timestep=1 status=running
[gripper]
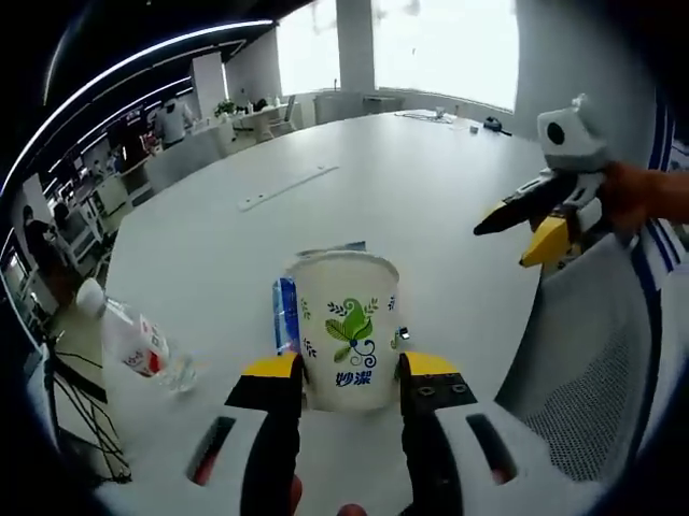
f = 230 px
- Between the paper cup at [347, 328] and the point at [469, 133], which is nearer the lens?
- the paper cup at [347, 328]
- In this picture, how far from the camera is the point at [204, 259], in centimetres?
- 36.7 centimetres
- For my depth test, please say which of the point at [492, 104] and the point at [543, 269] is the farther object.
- the point at [492, 104]
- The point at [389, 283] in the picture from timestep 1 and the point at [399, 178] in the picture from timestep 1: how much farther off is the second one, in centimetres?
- 42.9 centimetres
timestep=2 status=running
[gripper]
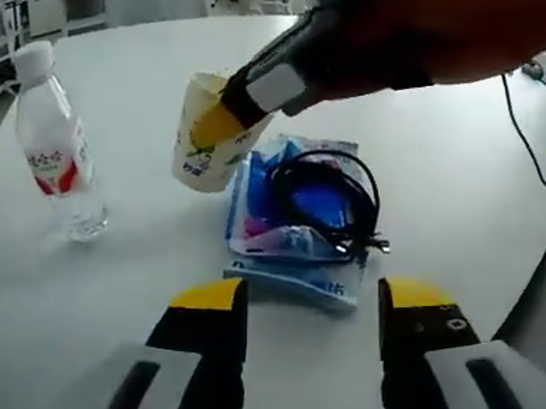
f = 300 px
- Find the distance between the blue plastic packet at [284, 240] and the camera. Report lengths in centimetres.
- 23.2 centimetres
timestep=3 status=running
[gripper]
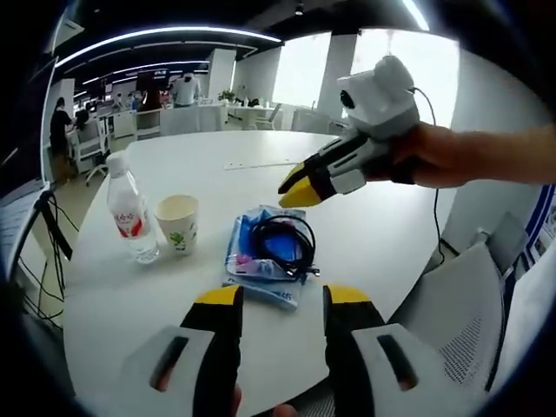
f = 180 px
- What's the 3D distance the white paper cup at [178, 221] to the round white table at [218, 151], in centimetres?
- 56.4 centimetres
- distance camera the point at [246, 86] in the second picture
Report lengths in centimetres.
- 16.4 centimetres
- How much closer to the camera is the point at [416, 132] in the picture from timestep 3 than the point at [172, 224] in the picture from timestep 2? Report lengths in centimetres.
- 14.0 centimetres
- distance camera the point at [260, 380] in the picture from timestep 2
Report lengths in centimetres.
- 18.5 centimetres
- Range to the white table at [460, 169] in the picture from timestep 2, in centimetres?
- 37.6 centimetres
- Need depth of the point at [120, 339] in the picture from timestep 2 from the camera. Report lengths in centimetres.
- 19.1 centimetres
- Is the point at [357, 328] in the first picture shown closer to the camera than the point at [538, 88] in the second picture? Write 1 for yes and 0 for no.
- 1
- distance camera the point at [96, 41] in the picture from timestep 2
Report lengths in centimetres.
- 69.9 centimetres
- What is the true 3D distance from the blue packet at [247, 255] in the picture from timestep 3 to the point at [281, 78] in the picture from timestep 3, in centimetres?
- 498.9 centimetres
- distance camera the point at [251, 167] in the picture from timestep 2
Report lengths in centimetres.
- 31.0 centimetres
